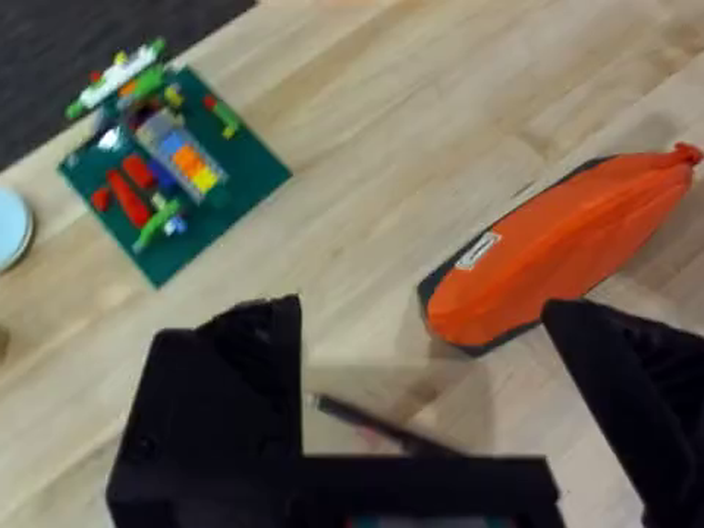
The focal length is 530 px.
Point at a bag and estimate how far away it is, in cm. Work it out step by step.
Pixel: (563, 241)
Opposite edges: (430, 330), (700, 151)
Size in pixels = sqrt((700 - 430)**2 + (330 - 151)**2) = 324 px
Physical size ~ 23.4 cm
Depth = focal length * physical size / size in pixels = 530 * 23.4 / 324 = 38.3 cm
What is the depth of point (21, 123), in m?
1.543
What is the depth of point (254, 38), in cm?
53.8
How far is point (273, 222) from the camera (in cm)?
48.3
